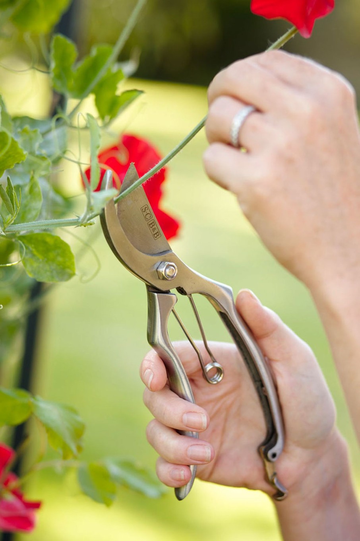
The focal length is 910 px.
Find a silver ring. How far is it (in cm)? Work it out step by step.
Location: (239, 124)
Edges: (231, 144), (247, 105)
Size in the image = sqrt((247 - 231)^2 + (144 - 105)^2) = 42 px
True size: about 1.9 cm
Depth = focal length * true size / size in the image = 910 * 1.9 / 42 = 41.2 cm
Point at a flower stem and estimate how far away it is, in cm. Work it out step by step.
Location: (159, 164)
Edges: (19, 231), (291, 28)
Size in the image = sqrt((291 - 19)^2 + (231 - 28)^2) = 339 px
True size: about 15.3 cm
Depth = focal length * true size / size in the image = 910 * 15.3 / 339 = 41.1 cm
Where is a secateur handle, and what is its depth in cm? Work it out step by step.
Location: (169, 359)
Edges: (150, 287), (187, 495)
Size in the image = sqrt((187 - 150)^2 + (495 - 287)^2) = 211 px
True size: about 11.8 cm
Depth = focal length * true size / size in the image = 910 * 11.8 / 211 = 50.9 cm
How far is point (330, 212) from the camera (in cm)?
42.0
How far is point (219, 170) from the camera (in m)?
0.412
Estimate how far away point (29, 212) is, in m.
0.426
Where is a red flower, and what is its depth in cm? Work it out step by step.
Location: (142, 166)
Edges: (116, 145), (178, 228)
Size in the image = sqrt((178 - 116)^2 + (228 - 145)^2) = 104 px
True size: about 6.6 cm
Depth = focal length * true size / size in the image = 910 * 6.6 / 104 = 57.8 cm
